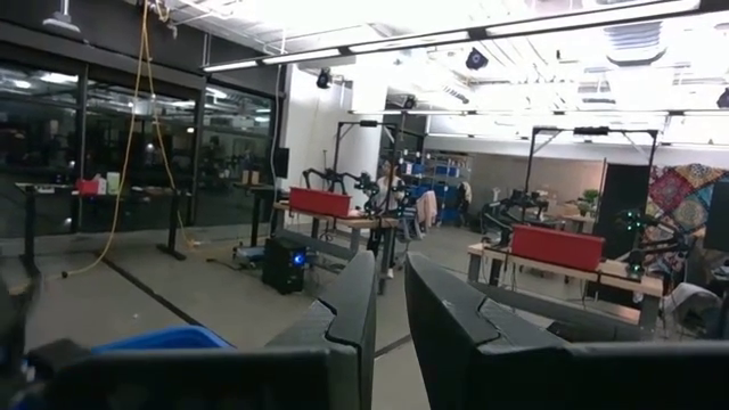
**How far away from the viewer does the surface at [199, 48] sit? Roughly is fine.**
498 cm

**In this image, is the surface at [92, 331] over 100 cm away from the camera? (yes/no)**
yes

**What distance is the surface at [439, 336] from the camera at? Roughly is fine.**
8 cm

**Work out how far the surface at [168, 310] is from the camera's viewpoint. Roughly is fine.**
302 cm

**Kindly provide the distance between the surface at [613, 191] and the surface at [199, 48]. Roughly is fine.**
522 cm

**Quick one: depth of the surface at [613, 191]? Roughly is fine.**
357 cm

